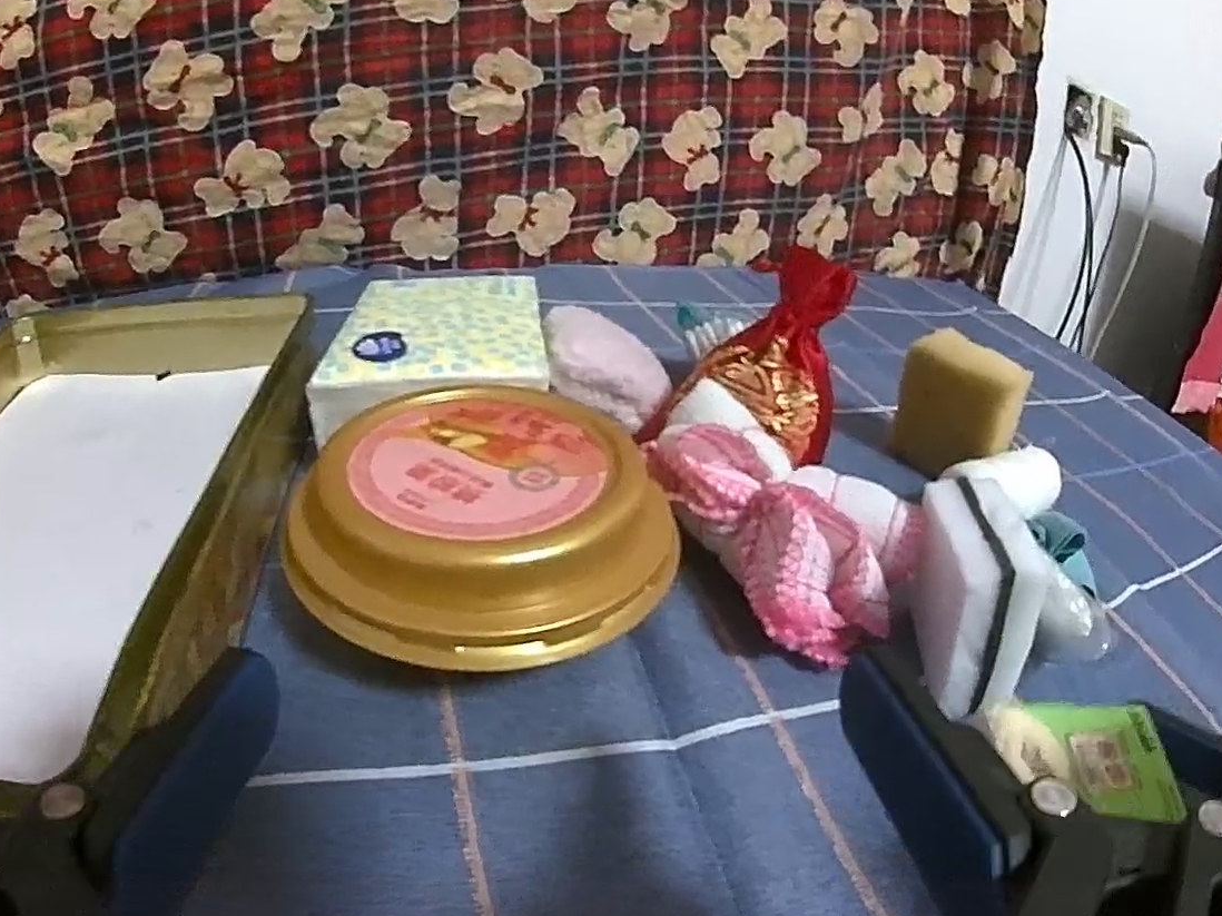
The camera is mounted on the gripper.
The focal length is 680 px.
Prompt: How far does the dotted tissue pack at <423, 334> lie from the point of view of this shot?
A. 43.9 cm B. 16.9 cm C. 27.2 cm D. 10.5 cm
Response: C

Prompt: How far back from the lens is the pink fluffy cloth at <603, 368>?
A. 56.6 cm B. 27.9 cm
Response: B

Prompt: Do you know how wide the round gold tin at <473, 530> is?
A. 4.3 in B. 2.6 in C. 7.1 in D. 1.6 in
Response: A

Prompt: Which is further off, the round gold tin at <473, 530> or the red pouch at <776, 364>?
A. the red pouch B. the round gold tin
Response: A

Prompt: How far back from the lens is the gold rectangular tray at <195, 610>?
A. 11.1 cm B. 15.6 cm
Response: B

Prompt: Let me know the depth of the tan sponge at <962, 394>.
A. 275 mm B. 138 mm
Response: A

